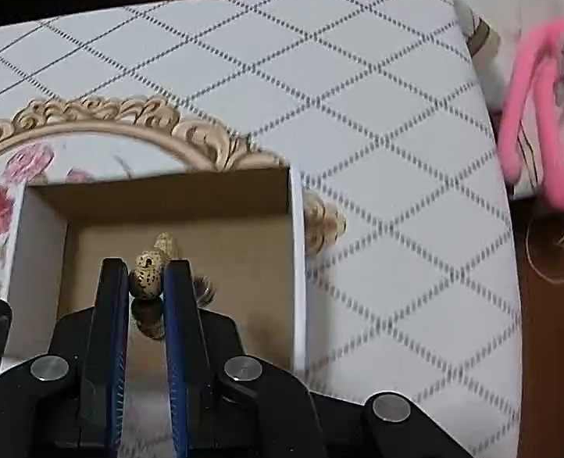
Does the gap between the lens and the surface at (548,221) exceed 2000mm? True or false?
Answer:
False
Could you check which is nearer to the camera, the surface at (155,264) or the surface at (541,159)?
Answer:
The surface at (155,264)
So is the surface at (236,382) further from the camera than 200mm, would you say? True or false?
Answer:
False
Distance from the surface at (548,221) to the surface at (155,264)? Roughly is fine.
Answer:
838mm
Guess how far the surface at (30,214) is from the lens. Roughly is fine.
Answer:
286mm
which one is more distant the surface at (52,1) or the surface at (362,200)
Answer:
The surface at (52,1)
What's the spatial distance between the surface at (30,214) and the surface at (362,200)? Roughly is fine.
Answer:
231mm
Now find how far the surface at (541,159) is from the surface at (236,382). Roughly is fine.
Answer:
649mm
